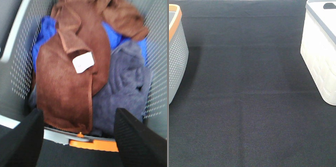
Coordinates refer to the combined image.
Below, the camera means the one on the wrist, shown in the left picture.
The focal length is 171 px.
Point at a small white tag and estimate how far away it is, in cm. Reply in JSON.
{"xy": [83, 62], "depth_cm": 29.0}
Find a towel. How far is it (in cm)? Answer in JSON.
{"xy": [69, 80], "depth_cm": 30.2}
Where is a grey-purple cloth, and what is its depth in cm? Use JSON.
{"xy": [124, 90], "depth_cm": 31.9}
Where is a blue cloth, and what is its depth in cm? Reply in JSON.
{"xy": [46, 33], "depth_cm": 37.5}
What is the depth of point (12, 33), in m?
0.288
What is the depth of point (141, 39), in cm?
40.4
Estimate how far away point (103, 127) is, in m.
0.288
